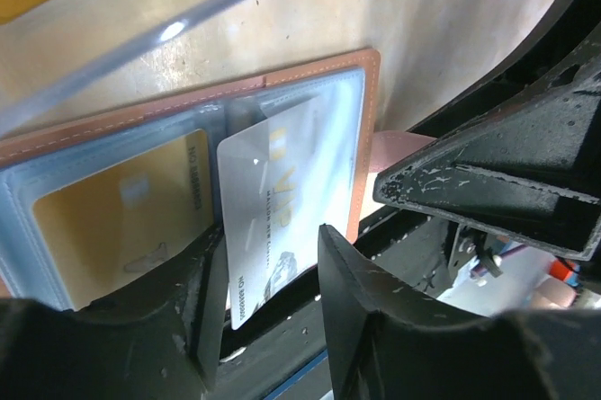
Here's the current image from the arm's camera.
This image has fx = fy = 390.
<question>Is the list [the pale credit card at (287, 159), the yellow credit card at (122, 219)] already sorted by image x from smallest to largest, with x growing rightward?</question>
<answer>no</answer>
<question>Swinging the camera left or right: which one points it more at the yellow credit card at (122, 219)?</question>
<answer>left</answer>
